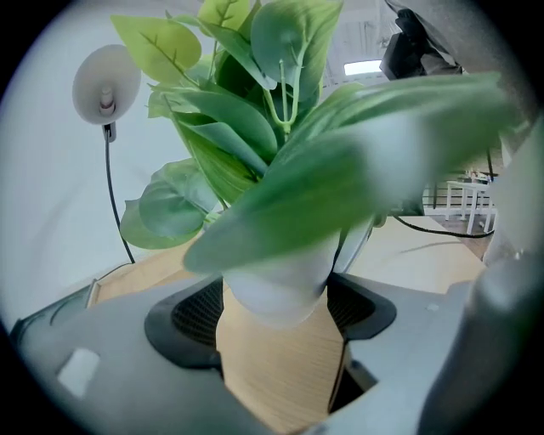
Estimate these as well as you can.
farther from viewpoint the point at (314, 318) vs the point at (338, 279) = the point at (314, 318)
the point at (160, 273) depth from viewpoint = 162 mm
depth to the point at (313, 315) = 154 mm
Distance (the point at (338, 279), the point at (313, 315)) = 113 mm
